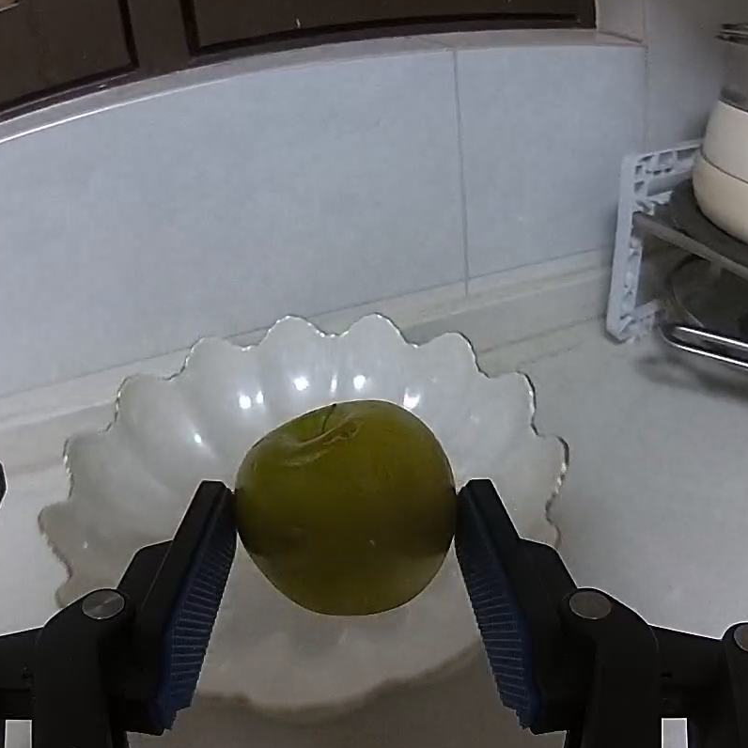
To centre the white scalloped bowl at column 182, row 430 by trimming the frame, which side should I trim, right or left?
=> right
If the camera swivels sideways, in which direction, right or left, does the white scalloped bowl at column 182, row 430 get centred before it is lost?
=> left
